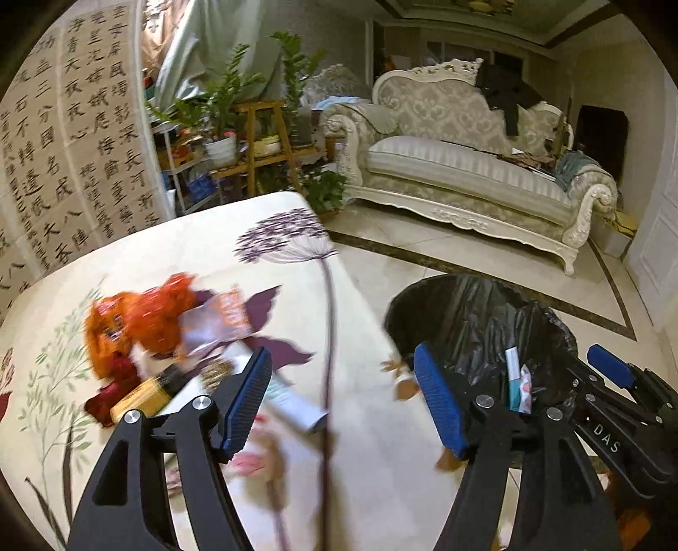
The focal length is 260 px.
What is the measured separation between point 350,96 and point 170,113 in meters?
2.816

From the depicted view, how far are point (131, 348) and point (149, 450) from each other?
18.6 cm

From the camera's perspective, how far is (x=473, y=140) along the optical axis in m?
1.501

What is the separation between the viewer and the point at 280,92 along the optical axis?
4.232 ft

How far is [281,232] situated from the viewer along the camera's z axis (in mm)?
305

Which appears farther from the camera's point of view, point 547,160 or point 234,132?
point 547,160

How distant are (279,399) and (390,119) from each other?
195.7 cm

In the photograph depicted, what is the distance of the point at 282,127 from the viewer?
1.024 metres

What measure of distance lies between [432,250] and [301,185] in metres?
0.804

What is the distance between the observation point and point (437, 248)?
53.80 inches

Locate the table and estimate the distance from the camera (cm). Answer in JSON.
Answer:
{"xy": [204, 237], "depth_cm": 31.0}

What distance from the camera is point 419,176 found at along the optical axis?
1306 millimetres

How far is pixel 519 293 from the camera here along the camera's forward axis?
330 mm

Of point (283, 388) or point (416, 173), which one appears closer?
point (283, 388)

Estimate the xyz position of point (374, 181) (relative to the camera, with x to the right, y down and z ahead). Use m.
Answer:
(0.197, -0.626, 1.484)

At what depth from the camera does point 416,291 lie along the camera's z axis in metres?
0.350

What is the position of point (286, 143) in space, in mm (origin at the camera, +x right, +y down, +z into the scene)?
(-264, -668, 1077)

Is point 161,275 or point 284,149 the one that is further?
point 284,149
